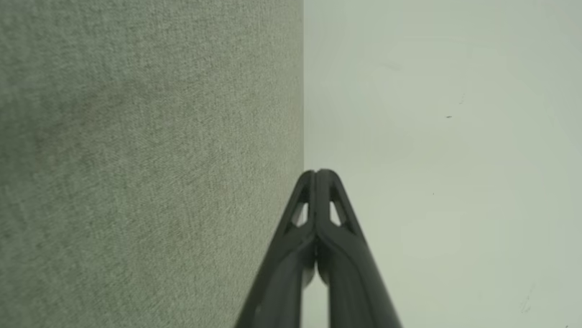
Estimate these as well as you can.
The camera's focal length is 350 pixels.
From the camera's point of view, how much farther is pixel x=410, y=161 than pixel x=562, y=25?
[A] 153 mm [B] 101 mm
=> A
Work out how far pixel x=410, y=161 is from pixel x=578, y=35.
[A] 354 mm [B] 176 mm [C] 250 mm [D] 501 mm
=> C
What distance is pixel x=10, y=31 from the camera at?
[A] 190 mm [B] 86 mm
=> B
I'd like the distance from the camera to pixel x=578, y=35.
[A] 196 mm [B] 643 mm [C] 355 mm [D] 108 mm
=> C
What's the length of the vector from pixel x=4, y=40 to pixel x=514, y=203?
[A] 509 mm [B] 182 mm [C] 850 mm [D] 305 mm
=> A
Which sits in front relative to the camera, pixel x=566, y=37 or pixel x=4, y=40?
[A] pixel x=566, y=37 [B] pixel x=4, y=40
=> B
